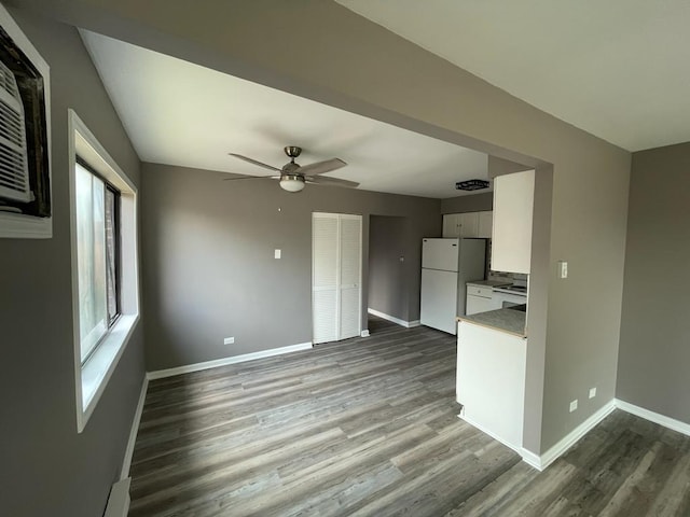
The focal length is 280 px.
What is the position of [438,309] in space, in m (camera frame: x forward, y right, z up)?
(4.88, 1.61, -0.88)

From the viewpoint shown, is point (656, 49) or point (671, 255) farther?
point (671, 255)

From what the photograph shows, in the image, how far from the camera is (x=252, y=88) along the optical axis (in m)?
1.56

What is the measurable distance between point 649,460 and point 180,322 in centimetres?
438

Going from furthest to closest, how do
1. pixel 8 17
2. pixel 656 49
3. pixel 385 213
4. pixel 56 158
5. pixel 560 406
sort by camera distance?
pixel 385 213, pixel 560 406, pixel 656 49, pixel 56 158, pixel 8 17

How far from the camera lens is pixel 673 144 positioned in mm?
2316

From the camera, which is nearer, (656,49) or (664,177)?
(656,49)

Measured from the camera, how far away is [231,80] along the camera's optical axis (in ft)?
4.84

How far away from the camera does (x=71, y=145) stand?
3.38 feet

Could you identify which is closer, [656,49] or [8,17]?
[8,17]

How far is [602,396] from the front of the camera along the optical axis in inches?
101

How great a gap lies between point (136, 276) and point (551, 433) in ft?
11.9

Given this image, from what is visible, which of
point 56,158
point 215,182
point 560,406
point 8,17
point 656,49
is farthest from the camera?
point 215,182

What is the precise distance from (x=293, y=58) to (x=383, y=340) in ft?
13.7

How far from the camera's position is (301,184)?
2.38 meters

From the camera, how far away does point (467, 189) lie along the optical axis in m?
3.85

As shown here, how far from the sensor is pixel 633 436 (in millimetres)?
2311

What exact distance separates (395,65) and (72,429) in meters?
1.82

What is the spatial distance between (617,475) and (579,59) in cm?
259

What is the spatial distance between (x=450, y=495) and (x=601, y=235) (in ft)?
7.45

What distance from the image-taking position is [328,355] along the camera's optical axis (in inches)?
153

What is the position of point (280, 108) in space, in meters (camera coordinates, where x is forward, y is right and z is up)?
(1.78, -0.40, 0.95)

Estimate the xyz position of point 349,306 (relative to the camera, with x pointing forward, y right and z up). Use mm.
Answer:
(4535, 78, -769)
